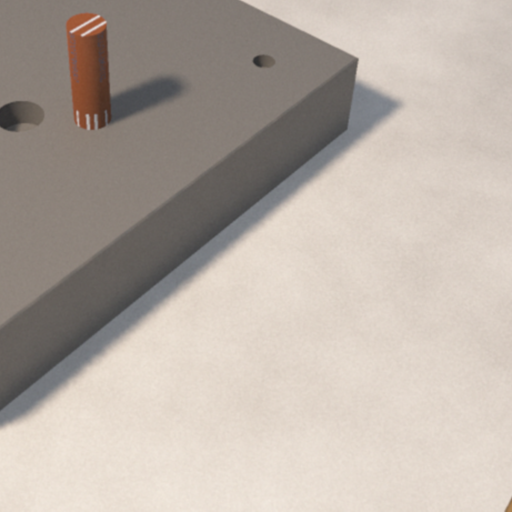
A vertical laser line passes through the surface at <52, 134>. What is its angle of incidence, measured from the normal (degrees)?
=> 0
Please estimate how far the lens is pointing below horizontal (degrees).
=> 46
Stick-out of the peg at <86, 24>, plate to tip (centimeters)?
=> 3.1
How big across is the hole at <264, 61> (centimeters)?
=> 0.7
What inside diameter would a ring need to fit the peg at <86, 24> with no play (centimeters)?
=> 1.1
